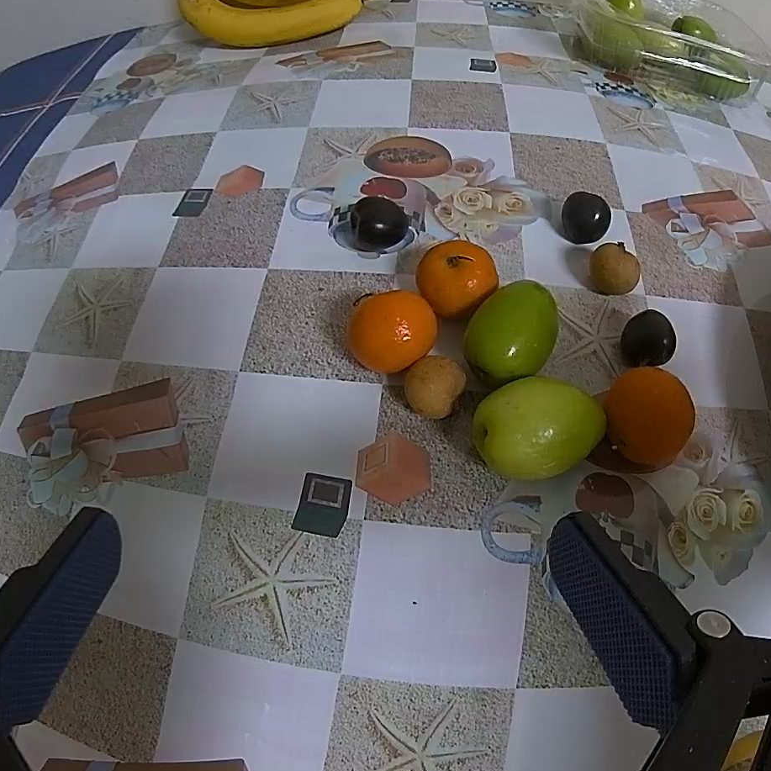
Input: With x increasing rightward in the image, would sorting the list [the yellow fruit seen at (248, 28), the orange seen at (393, 327)] by descending x leave it unchanged?
Output: no
Input: Which would a tape measure from the camera show a bigger reading for, the dull dark fruit seen at (646, 339) or the yellow fruit seen at (248, 28)?
Output: the yellow fruit
Input: If the image were flipped left-to-right, on which side of the orange seen at (393, 327) would the dull dark fruit seen at (646, 339) be, right or left?
Output: left
Input: Suppose a depth-based mist overlay is applied to the picture. Which of the orange seen at (393, 327) or the yellow fruit seen at (248, 28) would be hidden less by the mist?
Output: the orange
Input: When a scanner sweeps this picture from top to bottom, does it reach the yellow fruit seen at (248, 28) earlier than the dull dark fruit seen at (646, 339)?
Output: yes
